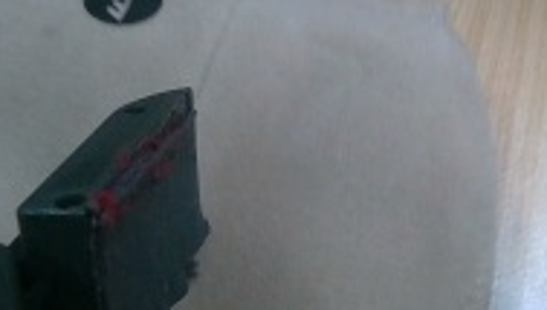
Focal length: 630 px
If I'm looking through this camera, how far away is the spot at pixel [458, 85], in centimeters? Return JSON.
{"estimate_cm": 15.0}
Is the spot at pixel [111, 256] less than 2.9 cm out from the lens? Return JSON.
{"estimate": false}
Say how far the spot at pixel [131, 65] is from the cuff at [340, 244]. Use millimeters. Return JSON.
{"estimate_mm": 59}
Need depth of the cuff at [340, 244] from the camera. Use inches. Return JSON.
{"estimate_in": 5.0}
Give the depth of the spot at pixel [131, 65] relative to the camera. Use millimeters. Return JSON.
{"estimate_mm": 139}
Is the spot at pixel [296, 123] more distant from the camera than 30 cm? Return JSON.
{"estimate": false}
